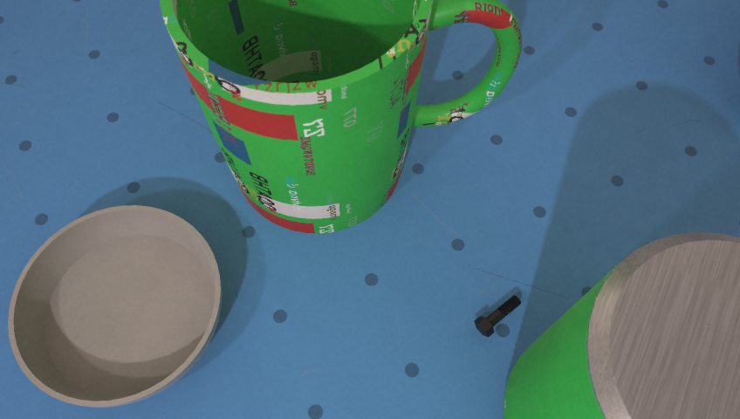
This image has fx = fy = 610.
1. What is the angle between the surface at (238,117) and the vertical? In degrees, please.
1 deg.
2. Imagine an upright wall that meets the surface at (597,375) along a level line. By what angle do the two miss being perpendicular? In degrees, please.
45 deg.
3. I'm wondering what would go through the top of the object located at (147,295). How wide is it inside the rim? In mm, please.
79 mm.
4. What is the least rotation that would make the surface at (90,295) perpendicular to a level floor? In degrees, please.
90 deg.
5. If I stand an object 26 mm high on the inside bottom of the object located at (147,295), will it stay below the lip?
No.
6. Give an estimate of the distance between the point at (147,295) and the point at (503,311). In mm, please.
153 mm.
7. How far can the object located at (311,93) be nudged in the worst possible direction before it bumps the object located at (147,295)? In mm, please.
27 mm.
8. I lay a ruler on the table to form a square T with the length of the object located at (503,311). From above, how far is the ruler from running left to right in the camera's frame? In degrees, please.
50 deg.
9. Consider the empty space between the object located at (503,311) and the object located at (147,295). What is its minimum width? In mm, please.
107 mm.
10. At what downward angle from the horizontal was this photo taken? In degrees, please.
64 deg.
